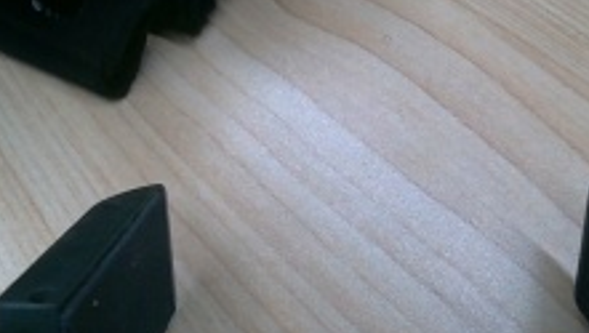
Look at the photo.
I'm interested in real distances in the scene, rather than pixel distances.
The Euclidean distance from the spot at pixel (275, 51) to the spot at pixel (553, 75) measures 6.3 centimetres.
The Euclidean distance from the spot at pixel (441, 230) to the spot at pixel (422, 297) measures 1.4 centimetres.
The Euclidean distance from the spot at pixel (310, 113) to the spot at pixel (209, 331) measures 5.0 centimetres.
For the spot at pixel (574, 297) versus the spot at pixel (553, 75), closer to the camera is the spot at pixel (574, 297).
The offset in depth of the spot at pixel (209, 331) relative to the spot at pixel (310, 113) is -2.3 centimetres.
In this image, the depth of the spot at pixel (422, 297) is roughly 10.3 centimetres.
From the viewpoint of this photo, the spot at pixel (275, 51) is 13.3 centimetres away.
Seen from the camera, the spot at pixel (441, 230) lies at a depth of 10.9 centimetres.
